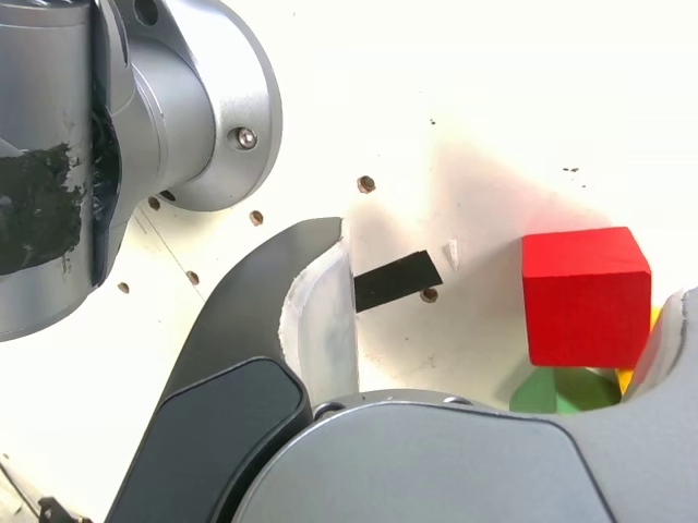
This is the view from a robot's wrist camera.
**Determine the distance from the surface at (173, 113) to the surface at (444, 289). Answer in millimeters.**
144 millimeters

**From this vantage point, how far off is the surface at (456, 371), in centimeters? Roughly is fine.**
23 centimeters, roughly.

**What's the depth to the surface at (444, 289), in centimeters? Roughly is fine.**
Close to 21 centimeters.

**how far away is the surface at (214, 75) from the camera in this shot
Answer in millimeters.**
That's 178 millimeters.

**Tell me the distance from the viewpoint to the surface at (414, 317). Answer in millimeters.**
Estimated at 225 millimeters.

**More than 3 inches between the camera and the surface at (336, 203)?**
yes

